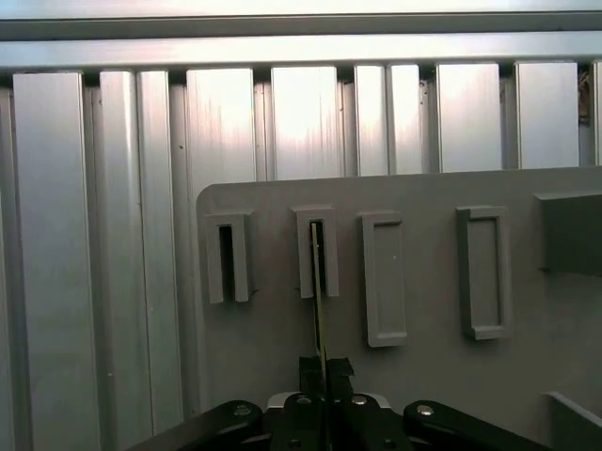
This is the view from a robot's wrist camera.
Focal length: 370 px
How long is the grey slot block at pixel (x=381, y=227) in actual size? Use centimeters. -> Measured end to end, the grey slot block at pixel (x=381, y=227) is approximately 5.8 cm.
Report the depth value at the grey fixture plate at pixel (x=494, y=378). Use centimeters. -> The grey fixture plate at pixel (x=494, y=378) appears at a camera distance of 17.4 cm.
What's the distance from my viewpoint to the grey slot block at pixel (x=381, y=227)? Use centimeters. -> The estimated depth of the grey slot block at pixel (x=381, y=227) from the camera is 16.2 cm.
